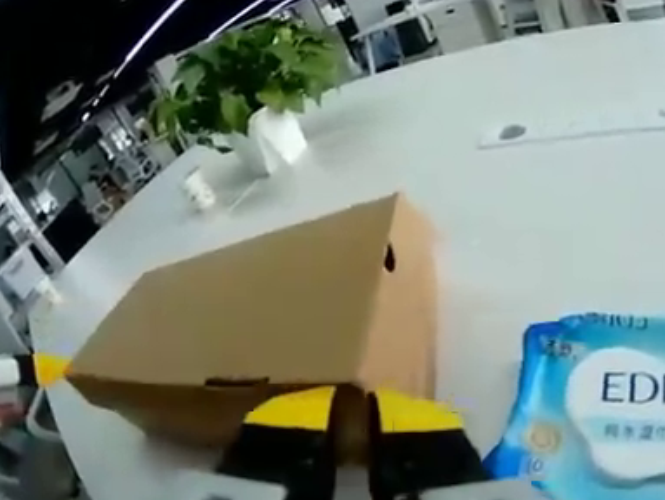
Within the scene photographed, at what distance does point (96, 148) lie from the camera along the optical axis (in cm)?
515.3

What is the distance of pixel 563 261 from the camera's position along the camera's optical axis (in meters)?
0.239

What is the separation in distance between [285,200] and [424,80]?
0.472m

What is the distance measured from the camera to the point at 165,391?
17.4 centimetres

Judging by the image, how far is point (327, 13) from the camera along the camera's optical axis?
5146 mm

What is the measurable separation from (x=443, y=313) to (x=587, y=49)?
2.166 ft

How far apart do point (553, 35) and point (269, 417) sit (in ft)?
3.207

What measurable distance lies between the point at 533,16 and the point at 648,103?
8.867ft

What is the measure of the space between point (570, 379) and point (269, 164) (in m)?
0.648

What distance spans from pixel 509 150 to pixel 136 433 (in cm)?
52.5

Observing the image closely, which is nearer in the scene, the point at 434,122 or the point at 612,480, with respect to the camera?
the point at 612,480

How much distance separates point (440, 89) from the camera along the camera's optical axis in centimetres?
67.4

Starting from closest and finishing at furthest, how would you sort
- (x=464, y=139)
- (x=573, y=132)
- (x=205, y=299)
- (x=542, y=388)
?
1. (x=542, y=388)
2. (x=205, y=299)
3. (x=573, y=132)
4. (x=464, y=139)

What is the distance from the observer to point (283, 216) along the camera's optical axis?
0.535m

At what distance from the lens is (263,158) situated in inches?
27.21

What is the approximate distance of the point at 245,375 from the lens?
14.6 centimetres

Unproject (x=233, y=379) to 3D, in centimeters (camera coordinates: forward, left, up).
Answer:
(14.8, 4.3, -5.6)

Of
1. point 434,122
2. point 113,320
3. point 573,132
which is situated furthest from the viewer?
point 434,122

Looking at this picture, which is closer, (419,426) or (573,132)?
(419,426)

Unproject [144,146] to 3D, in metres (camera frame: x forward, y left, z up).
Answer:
(5.418, 3.191, 1.671)

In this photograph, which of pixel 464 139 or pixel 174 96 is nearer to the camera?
pixel 464 139

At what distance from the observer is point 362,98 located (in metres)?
0.893

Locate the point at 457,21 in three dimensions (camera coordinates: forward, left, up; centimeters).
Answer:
(247.8, -102.7, 188.7)
